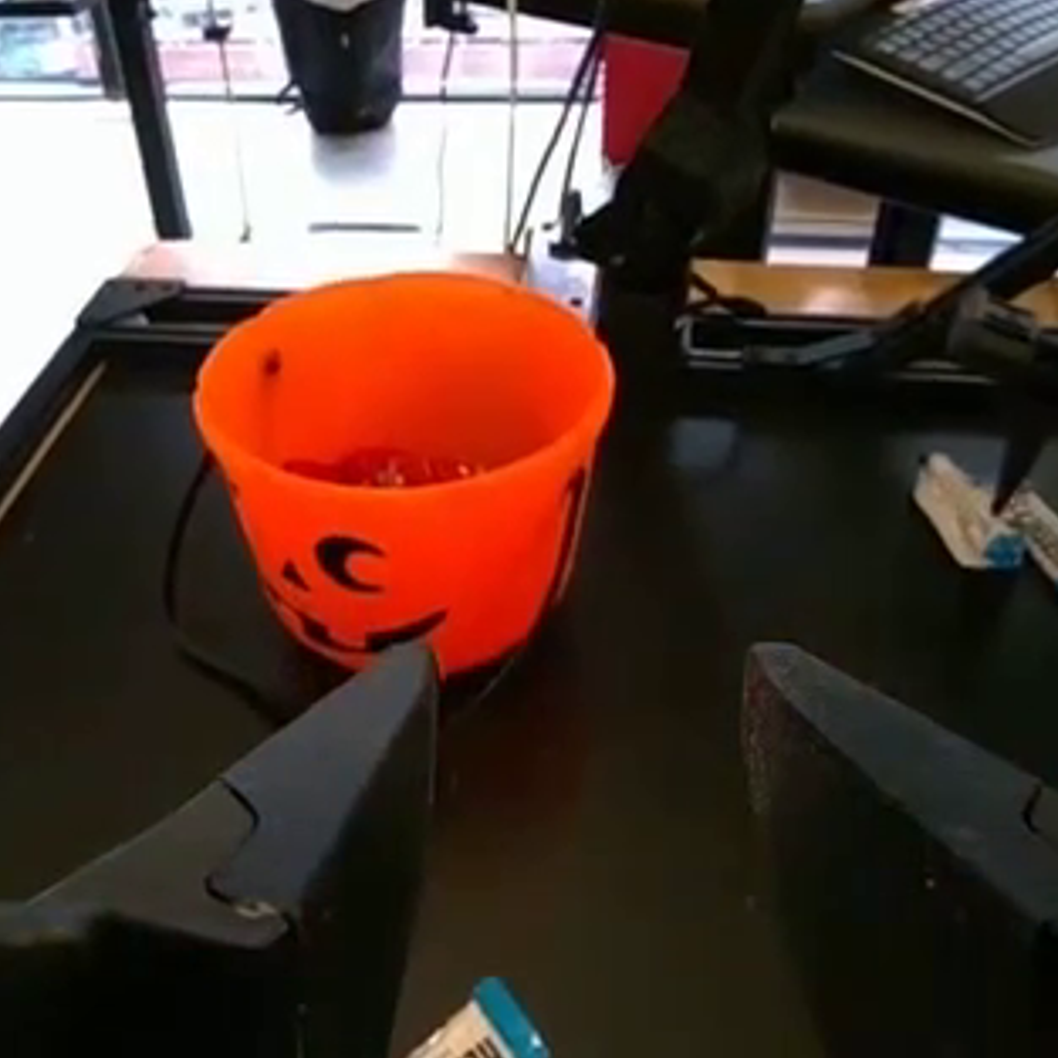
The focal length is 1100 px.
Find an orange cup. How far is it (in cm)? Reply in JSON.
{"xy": [434, 366], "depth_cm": 54.9}
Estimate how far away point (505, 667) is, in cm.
51.4
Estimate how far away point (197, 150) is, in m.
3.15
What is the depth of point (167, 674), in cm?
52.2
